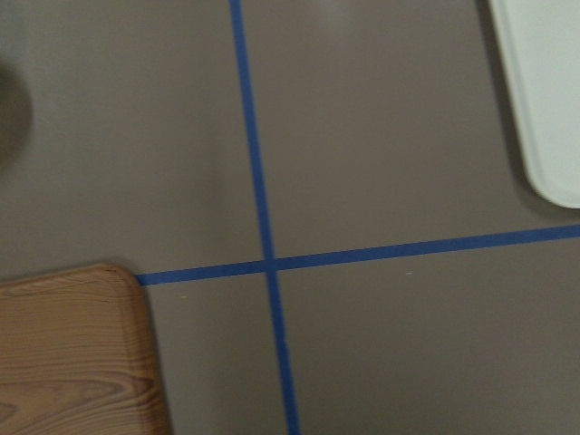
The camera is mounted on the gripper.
viewer distance to the point at x=294, y=394 ... 347 millimetres
the point at x=98, y=356 → the point at x=189, y=216 length ... 142 millimetres
the point at x=285, y=231 camera distance ... 360 millimetres
the point at x=98, y=356 depth ... 359 millimetres
